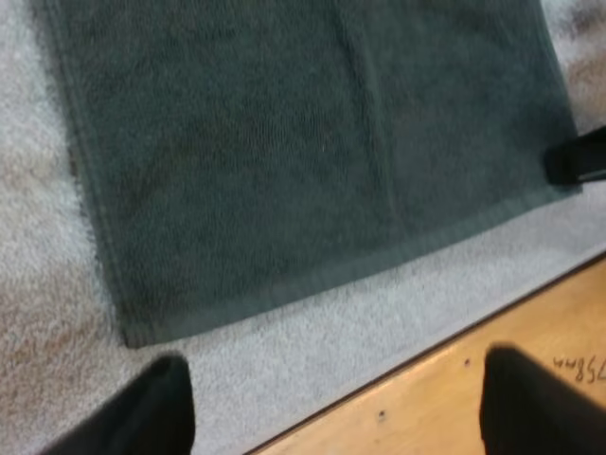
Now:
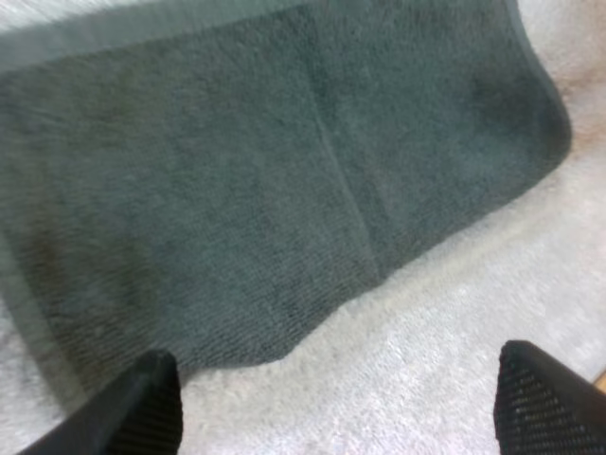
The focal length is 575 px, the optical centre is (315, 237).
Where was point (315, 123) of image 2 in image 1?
out of view
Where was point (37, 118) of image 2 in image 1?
out of view
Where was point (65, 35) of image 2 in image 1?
out of view
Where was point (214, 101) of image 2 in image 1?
out of view
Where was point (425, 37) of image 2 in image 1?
out of view
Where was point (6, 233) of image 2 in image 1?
out of view
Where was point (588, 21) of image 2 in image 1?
out of view
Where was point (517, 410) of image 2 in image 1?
on the gripper
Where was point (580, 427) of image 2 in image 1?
on the gripper
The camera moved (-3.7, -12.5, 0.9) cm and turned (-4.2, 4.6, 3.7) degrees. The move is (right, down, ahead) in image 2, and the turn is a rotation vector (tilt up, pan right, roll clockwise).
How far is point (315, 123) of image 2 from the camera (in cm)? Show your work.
Match in image 1: out of view, so can't triangulate
Depth ≈ 25.4 cm
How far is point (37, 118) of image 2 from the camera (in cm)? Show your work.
Match in image 1: out of view, so can't triangulate
Depth ≈ 18.8 cm
